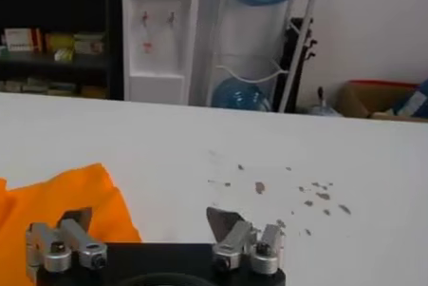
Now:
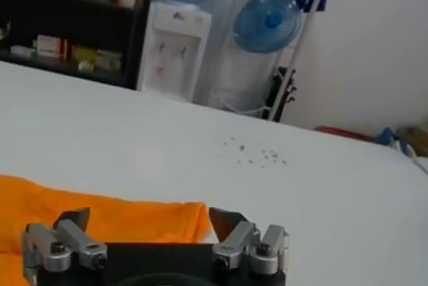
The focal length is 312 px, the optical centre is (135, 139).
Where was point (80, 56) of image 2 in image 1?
[56, 45]
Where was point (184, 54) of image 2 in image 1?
[173, 22]
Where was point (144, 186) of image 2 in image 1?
out of view
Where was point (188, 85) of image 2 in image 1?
[184, 60]
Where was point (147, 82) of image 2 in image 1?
[135, 64]
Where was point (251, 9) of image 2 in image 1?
out of view
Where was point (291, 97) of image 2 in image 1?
[311, 52]
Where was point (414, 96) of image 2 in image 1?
out of view
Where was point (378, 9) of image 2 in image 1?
out of view
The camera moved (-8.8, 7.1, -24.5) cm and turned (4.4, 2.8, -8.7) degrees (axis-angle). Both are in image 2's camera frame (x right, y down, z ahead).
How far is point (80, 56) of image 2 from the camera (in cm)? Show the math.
Same point in image 1: (56, 45)
Lens distortion: small
Without the rotation = (56, 45) rotated by (-4.4, -2.8, 8.7) degrees = (55, 58)
Parallax in x = 55 - 80 = -25 px
Pixels from centre = 55 - 135 = -80 px
Depth = (focal length * move right - pixels from centre * move ahead) / parallax = (312 * (-8.8) - (-80) * (-24.5)) / (-25) = (-2745.6 - 1960) / (-25) = -4705.6 / (-25) = 188.2 cm
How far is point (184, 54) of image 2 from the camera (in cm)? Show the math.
Same point in image 1: (173, 22)
Lens distortion: small
Without the rotation = (173, 22) rotated by (-4.4, -2.8, 8.7) degrees = (172, 55)
Parallax in x = 172 - 184 = -12 px
Pixels from centre = 172 - 135 = 37 px
Depth = (focal length * move right - pixels from centre * move ahead) / parallax = (312 * (-8.8) - 37 * (-24.5)) / (-12) = (-2745.6 - (-906.5)) / (-12) = -1839.1 / (-12) = 153.3 cm
